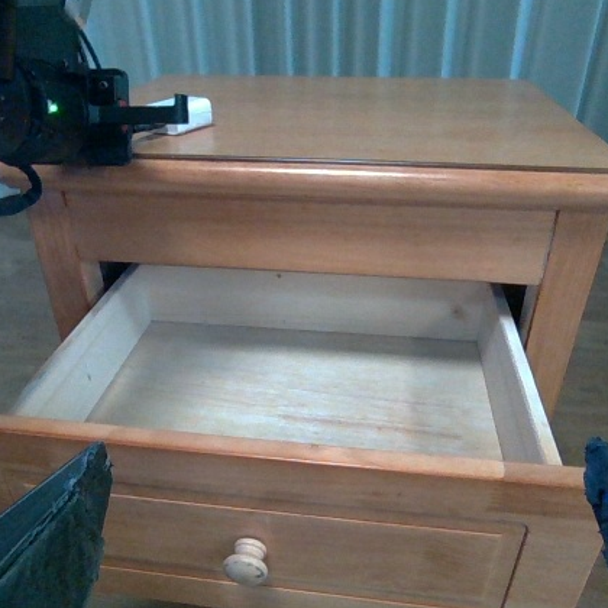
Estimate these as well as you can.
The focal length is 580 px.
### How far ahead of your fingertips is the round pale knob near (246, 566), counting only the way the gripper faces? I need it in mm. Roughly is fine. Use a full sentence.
In the pointing direction, the distance still to close between the jaws and the round pale knob near (246, 566) is 131 mm.

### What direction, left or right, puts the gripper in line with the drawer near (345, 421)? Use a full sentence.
In the photo, the drawer near (345, 421) is found to the right of the gripper.

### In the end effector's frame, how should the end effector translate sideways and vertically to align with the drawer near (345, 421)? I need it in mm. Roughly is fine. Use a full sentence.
In the gripper's frame, pointing the fingers straight at the drawer near (345, 421) calls for a shift of 36 mm right and 233 mm down.

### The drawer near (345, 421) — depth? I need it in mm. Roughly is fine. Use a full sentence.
The camera sees the drawer near (345, 421) at a depth of 471 mm.

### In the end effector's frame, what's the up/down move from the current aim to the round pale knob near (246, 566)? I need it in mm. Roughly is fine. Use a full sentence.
In the eye-in-hand camera, the up/down gap between the gripper's aim and the round pale knob near (246, 566) is 202 mm down.

